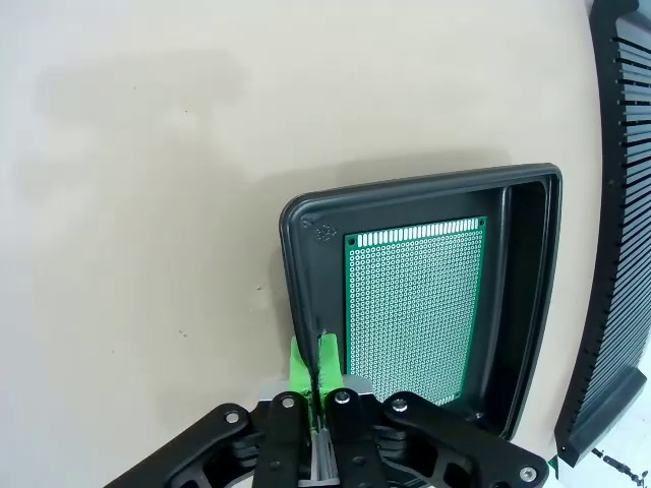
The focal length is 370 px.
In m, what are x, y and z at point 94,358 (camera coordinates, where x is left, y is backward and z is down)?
(0.095, -0.126, 0.045)

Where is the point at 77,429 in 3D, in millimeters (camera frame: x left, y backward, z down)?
(115, -129, 85)

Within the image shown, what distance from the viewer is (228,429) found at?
9.1 centimetres

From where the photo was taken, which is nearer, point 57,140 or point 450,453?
point 450,453

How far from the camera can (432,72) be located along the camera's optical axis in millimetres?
148

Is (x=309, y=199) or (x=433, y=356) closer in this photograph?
(x=309, y=199)

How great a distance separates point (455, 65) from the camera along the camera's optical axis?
151 millimetres

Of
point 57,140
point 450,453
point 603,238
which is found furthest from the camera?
point 603,238

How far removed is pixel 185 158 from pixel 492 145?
0.15 metres

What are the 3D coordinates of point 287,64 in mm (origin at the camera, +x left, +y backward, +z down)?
(14, -125, -69)

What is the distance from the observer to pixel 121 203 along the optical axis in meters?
0.12

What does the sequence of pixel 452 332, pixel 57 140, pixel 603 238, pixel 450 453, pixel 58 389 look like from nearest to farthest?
pixel 450 453 < pixel 57 140 < pixel 58 389 < pixel 452 332 < pixel 603 238

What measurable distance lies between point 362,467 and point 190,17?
0.486 ft

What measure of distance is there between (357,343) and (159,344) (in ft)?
0.28

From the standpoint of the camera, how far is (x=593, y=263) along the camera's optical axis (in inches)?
9.76

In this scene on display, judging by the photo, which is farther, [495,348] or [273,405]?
[495,348]

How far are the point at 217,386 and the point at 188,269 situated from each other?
0.184 feet

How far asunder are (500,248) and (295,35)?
0.14 meters

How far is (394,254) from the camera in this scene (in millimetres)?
153

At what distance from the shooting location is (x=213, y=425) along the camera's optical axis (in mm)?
92

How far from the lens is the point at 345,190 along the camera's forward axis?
115 millimetres

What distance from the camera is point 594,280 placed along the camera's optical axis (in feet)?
0.83

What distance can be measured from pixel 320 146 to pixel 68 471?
20.4cm
